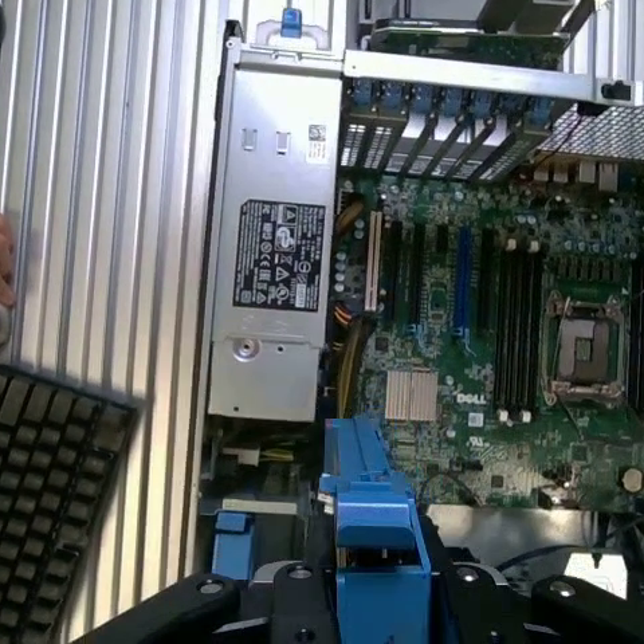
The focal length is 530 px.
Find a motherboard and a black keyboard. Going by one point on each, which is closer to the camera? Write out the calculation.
Motherboard: at (506, 309), depth ≈ 47.2 cm
Black keyboard: at (8, 510), depth ≈ 42.8 cm
Depths: 42.8 < 47.2
Closer to the camera: black keyboard
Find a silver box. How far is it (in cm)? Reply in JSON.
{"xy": [277, 242], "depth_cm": 31.5}
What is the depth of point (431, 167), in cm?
45.1
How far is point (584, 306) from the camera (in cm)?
47.5
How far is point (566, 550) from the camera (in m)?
0.40
